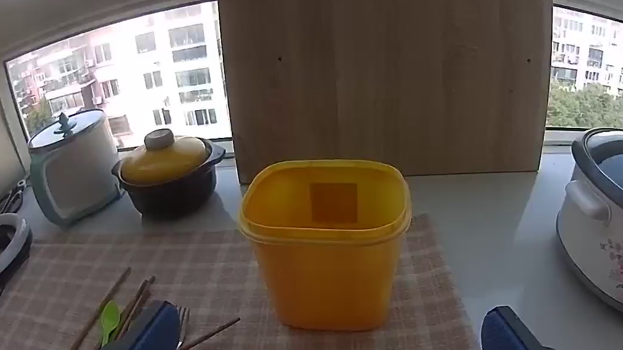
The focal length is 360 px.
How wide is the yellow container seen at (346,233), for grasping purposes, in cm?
My estimate is 11.8 cm.
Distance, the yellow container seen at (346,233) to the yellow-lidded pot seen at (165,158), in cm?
Around 36.1 cm.
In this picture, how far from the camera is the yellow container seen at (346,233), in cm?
Somewhere near 26.9 cm.
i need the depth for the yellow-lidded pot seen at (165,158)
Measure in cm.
Somewhere near 50.6 cm.
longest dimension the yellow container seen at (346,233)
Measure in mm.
Around 171 mm long.
